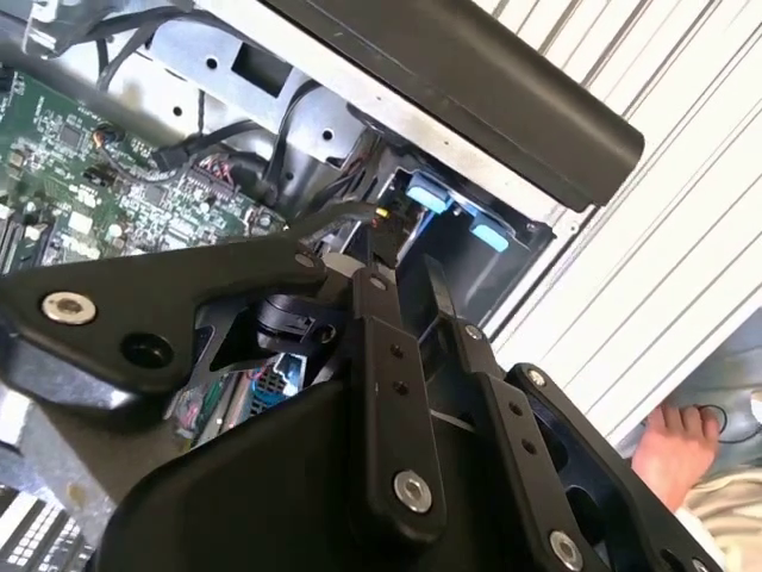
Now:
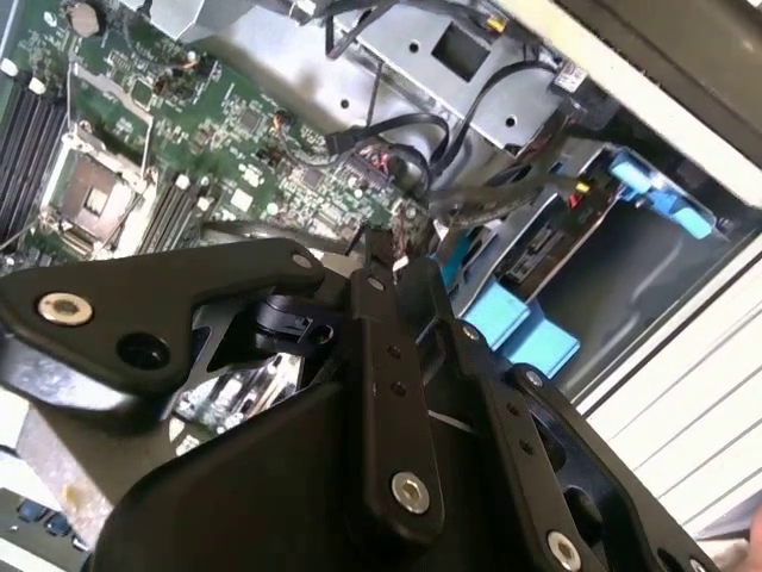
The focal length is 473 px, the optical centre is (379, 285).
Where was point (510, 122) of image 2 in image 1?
[327, 135]
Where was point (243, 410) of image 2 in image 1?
hidden
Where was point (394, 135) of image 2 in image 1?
[237, 141]
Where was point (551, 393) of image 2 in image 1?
on the gripper
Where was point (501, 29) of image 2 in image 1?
hidden
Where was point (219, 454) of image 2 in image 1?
on the gripper
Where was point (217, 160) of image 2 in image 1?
[42, 182]
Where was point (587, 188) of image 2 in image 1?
[386, 213]
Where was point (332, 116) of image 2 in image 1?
[166, 125]
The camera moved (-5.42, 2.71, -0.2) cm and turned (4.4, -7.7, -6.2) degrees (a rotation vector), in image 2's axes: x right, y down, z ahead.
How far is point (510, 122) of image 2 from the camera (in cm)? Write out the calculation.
Same point in image 1: (327, 135)
Lens distortion: small
Corrected for the turn = (327, 135) rotated by (-4.4, 7.7, 6.2) degrees = (405, 173)
Disparity in x = 405 - 510 = -105 px
Pixels from centre = 405 - 379 = 26 px
Depth = (focal length · move right - pixels from centre · move ahead) / disparity = (473 · (-5.42) - 26 · (-0.2)) / (-105) = (-2563.66 - (-5.2)) / (-105) = -2558.46 / (-105) = 24.4 cm
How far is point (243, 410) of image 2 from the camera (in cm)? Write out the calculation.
Same point in image 1: hidden, so can't triangulate
Depth ≈ 41.5 cm
